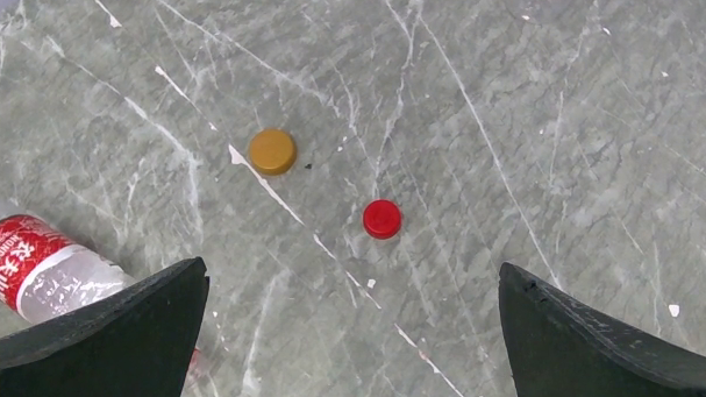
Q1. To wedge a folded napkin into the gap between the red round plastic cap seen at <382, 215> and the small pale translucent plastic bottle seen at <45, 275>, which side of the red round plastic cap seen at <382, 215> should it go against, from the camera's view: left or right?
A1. left

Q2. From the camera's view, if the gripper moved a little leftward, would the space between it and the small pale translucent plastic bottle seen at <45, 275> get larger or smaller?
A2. smaller

